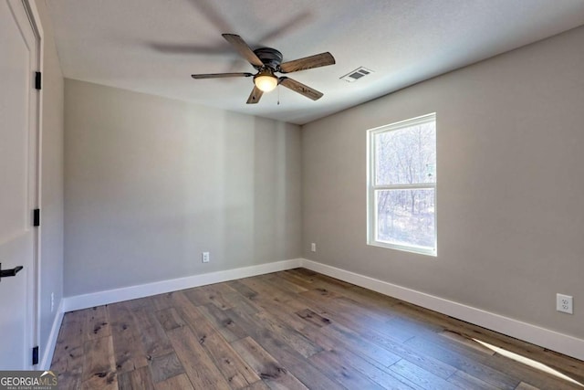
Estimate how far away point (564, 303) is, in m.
2.018
